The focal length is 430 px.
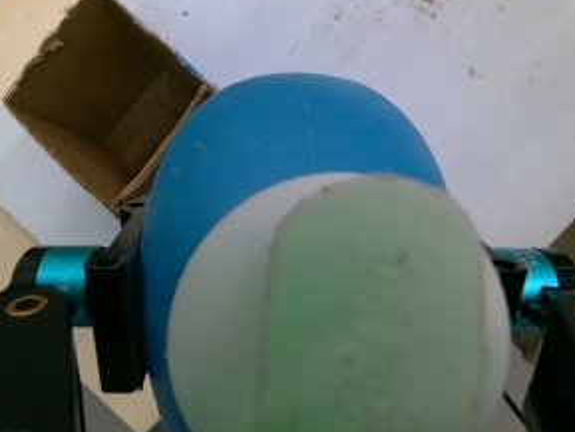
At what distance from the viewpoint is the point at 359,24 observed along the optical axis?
0.417 m

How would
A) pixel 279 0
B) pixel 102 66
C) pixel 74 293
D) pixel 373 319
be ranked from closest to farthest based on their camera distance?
pixel 373 319
pixel 74 293
pixel 102 66
pixel 279 0

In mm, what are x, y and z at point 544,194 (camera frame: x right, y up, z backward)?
(236, 20, -422)

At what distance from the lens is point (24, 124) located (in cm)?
25.2

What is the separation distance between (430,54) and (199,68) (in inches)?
8.67

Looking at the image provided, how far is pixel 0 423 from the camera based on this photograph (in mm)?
49

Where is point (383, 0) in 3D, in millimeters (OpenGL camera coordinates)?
(90, 204, -417)

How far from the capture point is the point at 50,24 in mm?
435

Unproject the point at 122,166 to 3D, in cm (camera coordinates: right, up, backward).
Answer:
(-16.0, 4.8, -40.3)

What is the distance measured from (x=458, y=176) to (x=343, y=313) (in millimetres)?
398

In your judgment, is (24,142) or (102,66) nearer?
(102,66)

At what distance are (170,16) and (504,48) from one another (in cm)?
32.0

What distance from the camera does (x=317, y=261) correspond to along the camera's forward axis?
0.057m

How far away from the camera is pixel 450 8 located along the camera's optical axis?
418 mm

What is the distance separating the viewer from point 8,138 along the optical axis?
42.6 cm

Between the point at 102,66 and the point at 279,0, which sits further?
the point at 279,0

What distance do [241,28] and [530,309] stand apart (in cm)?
39.4

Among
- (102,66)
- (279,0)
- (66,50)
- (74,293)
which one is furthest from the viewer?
(279,0)

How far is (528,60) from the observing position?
1.378ft

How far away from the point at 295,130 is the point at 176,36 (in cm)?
38.8

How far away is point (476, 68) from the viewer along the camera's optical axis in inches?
16.52

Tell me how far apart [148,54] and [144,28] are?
105mm
